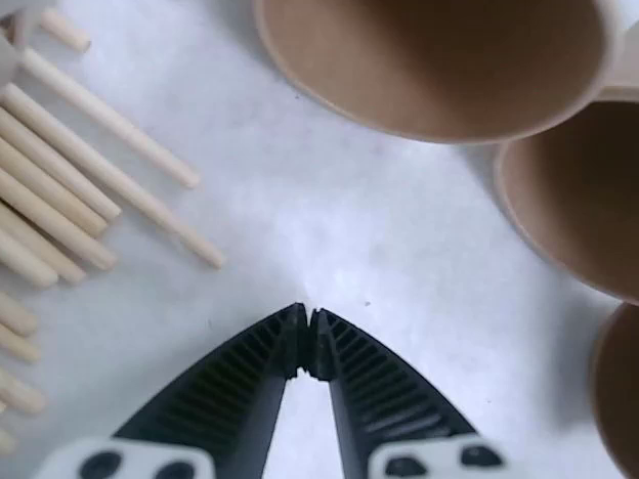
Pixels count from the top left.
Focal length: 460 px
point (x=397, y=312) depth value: 16.9 centimeters
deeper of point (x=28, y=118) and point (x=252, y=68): point (x=252, y=68)
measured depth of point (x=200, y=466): 7.3 centimeters
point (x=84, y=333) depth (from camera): 13.7 centimeters
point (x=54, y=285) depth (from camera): 13.3 centimeters
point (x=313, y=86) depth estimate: 14.6 centimeters
